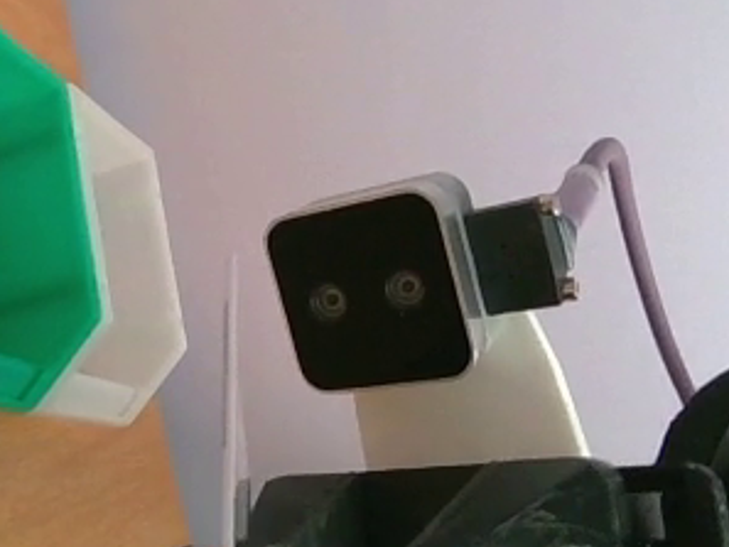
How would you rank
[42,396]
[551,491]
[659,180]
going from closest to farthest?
[551,491]
[42,396]
[659,180]

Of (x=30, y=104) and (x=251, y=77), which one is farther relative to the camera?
(x=251, y=77)

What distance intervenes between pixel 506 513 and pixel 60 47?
0.66m

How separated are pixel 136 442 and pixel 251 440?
111 mm

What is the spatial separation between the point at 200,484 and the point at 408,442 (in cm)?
57.3

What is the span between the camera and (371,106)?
75.7 cm

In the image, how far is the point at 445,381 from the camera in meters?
0.21

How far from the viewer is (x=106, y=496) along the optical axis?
0.61m

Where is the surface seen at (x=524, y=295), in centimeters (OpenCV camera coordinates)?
(3.2, 0.4, 20.3)

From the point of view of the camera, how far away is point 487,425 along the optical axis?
8.24 inches

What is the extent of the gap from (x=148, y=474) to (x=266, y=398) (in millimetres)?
119

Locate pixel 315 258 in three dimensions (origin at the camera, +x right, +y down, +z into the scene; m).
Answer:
(-0.011, -0.003, 0.211)

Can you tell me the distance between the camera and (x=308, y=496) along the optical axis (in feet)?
0.63

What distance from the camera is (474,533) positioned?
153mm

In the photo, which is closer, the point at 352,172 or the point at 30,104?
the point at 30,104

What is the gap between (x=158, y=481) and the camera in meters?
0.70

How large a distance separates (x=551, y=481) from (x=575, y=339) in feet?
1.86

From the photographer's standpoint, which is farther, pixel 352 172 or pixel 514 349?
pixel 352 172

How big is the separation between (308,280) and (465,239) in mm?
35

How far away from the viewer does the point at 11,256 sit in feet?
1.61

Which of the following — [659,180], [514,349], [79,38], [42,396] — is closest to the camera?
[514,349]

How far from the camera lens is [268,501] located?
19.0 centimetres

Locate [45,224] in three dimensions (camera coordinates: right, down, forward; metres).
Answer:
(-0.170, -0.026, 0.494)
